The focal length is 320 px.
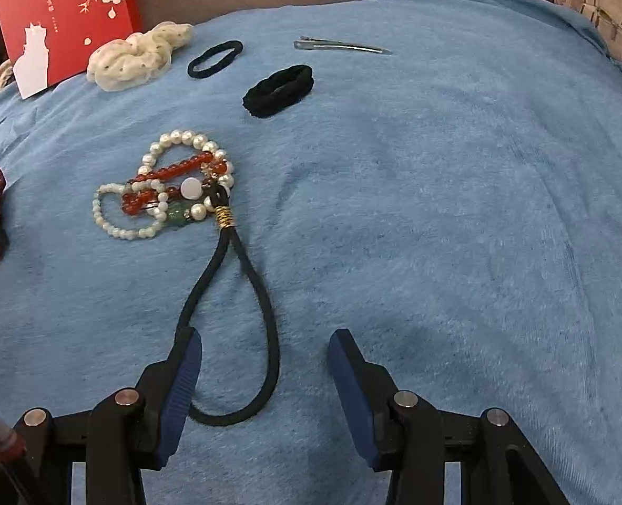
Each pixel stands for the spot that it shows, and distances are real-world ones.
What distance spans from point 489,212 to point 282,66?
19.4 centimetres

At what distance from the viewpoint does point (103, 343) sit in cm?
13.6

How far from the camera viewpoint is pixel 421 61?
0.22 metres

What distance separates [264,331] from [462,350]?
8.6cm

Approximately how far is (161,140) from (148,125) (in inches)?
1.71

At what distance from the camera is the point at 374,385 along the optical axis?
85mm

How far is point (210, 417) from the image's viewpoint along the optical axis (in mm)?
114

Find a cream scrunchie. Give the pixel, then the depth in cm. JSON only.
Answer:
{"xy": [135, 58], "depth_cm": 24.9}

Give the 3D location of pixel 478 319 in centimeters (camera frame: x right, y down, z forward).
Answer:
(7.5, 2.9, 12.8)

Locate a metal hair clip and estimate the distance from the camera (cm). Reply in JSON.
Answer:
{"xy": [341, 46], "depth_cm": 24.2}

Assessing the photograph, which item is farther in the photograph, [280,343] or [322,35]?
[322,35]

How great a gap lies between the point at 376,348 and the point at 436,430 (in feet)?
0.20

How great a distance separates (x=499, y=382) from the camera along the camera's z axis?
0.11 meters

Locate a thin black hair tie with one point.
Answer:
[215,58]

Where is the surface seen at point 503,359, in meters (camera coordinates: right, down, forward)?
(0.086, 0.046, 0.117)

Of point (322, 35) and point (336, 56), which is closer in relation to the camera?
point (336, 56)

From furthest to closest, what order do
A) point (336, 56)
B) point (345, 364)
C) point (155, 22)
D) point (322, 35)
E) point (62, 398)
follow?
1. point (155, 22)
2. point (322, 35)
3. point (336, 56)
4. point (62, 398)
5. point (345, 364)

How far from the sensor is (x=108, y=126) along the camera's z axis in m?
0.22

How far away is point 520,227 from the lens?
14.5 cm

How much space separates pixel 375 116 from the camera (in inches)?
7.57
